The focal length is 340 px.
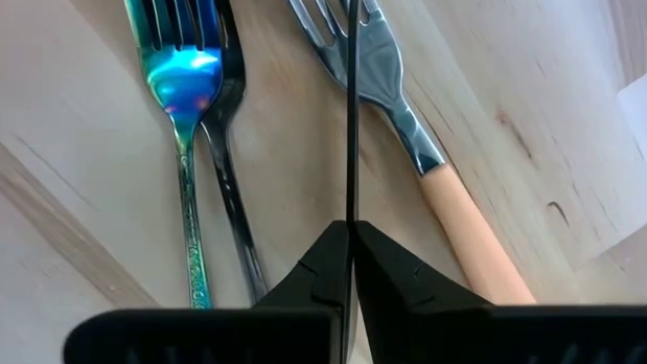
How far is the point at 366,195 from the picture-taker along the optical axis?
0.12 meters

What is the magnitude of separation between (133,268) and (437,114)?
0.11 m

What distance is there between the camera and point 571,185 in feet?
0.41

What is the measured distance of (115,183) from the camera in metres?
0.11

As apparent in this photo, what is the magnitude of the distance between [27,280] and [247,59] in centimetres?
10.0

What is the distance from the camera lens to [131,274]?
4.45 inches

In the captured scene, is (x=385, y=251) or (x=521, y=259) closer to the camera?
(x=385, y=251)

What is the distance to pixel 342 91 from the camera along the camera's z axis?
107 millimetres

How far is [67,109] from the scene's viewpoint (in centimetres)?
9.9

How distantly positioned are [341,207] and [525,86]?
0.07 m

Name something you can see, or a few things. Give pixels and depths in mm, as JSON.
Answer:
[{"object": "blue-teal fork", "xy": [180, 89], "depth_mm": 98}, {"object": "thin dark utensil", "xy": [350, 110], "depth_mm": 106}, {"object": "dark fork", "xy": [234, 204], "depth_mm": 110}, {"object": "orange-handled fork", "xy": [467, 221], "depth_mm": 120}]

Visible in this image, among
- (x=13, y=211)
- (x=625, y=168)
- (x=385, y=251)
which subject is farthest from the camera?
(x=625, y=168)

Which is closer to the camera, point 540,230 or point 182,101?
point 182,101

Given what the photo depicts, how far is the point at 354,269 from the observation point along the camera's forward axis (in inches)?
3.81

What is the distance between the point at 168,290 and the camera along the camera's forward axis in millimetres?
116

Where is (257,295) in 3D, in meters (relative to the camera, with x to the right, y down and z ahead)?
(-0.023, 0.039, 0.118)

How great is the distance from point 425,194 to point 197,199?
0.250 feet

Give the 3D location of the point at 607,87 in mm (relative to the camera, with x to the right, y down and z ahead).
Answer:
(98, -33, 116)
